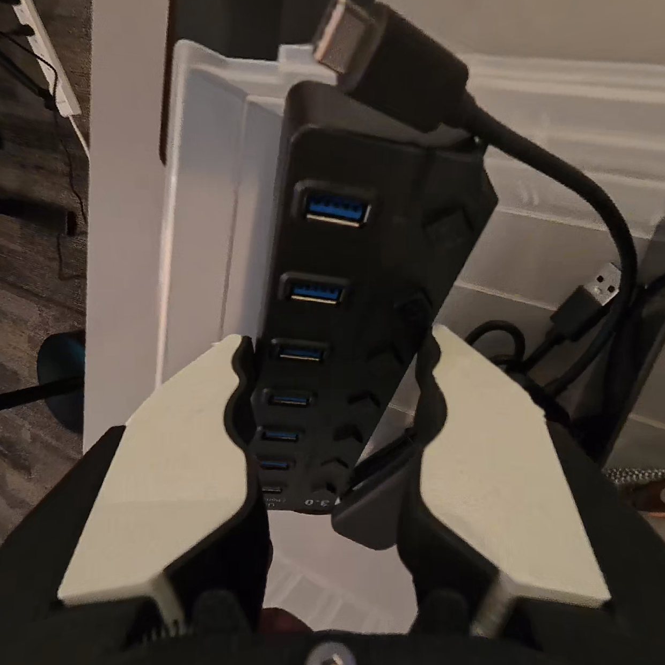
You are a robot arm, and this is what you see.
Estimate the camera's range to the black USB plug at (594,300). Roughly is fine.
The black USB plug at (594,300) sits about 16 centimeters away.
What's the distance from my viewpoint to the black USB hub at (354,245)? Roughly is fine.
Looks like 10 centimeters.
At what distance from the camera does the free plug at (377,44) appear? Roughly is fine.
7 centimeters from the camera.
Say the depth of the spot at (514,453). Roughly is fine.
Depth: 8 centimeters.
